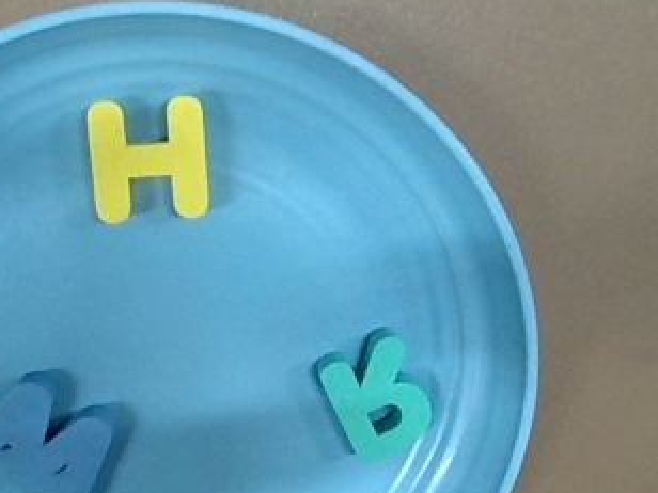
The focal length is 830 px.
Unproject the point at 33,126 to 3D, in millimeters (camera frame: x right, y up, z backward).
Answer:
(-76, 31, -207)

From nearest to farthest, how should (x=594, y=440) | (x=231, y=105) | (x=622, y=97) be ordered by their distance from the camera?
(x=231, y=105)
(x=622, y=97)
(x=594, y=440)

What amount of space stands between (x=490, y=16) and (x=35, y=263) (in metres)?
0.14

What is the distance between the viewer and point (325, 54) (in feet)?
0.65

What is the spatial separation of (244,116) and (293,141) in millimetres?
15

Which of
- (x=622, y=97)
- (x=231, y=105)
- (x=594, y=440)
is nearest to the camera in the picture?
(x=231, y=105)

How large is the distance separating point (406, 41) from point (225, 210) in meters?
0.07

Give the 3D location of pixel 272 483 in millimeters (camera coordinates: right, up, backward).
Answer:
(-17, -70, -242)

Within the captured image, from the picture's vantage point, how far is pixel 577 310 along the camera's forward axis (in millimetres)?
250

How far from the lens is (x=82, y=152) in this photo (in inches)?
8.39

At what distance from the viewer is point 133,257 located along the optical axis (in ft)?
0.73

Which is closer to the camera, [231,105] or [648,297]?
[231,105]

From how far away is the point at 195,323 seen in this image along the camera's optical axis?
229 millimetres

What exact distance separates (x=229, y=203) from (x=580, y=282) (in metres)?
0.10

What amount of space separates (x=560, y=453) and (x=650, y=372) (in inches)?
1.44

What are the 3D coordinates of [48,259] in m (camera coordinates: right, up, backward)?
(-0.076, -0.003, -0.218)

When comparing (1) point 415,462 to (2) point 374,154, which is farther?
(1) point 415,462

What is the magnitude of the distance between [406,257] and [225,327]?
0.05m

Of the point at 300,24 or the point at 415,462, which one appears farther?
the point at 415,462

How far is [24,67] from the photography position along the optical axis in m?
0.20

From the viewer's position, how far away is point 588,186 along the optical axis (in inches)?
9.53

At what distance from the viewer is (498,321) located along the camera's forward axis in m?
0.23

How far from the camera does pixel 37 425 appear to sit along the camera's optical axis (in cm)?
22.2
